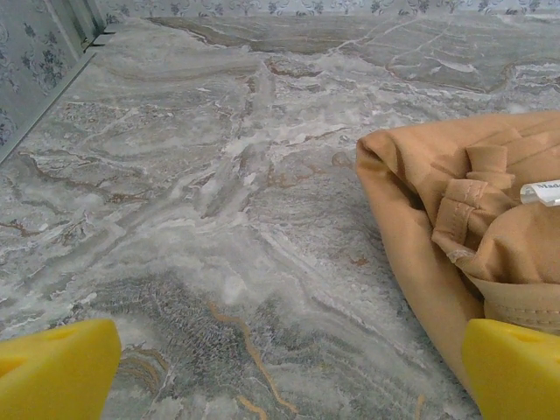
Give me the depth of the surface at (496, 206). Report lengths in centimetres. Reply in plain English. The camera sees the surface at (496, 206) at a depth of 13.2 centimeters.
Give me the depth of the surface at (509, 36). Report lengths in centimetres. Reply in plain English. The camera sees the surface at (509, 36) at a depth of 31.7 centimeters.
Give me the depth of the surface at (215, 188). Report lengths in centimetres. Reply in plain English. The camera sees the surface at (215, 188) at a depth of 21.4 centimeters.
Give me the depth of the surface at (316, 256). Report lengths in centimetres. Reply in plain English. The camera sees the surface at (316, 256) at a depth of 18.0 centimeters.
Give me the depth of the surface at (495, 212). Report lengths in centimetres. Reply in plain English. The camera sees the surface at (495, 212) at a depth of 13.1 centimeters.
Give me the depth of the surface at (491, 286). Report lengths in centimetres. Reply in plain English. The camera sees the surface at (491, 286) at a depth of 11.4 centimeters.
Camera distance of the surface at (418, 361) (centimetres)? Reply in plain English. The surface at (418, 361) appears at a camera distance of 14.6 centimeters.
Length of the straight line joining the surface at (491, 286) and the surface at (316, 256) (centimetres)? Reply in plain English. The actual distance between the surface at (491, 286) and the surface at (316, 256) is close to 8.5 centimeters.
